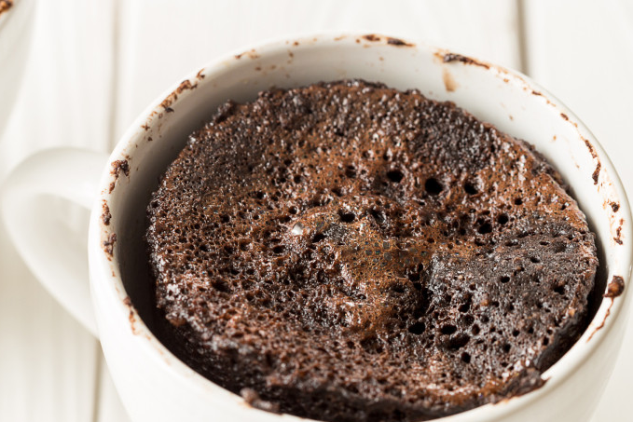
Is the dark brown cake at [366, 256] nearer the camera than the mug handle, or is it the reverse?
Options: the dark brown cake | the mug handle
the dark brown cake
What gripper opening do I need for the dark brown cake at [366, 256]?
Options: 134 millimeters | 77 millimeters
77 millimeters
